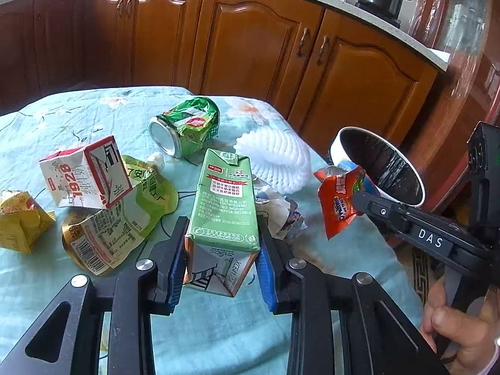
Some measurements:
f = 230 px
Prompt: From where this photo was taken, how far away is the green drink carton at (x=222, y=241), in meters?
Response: approx. 0.093 m

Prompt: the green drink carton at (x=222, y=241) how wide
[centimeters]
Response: approx. 3.2 cm

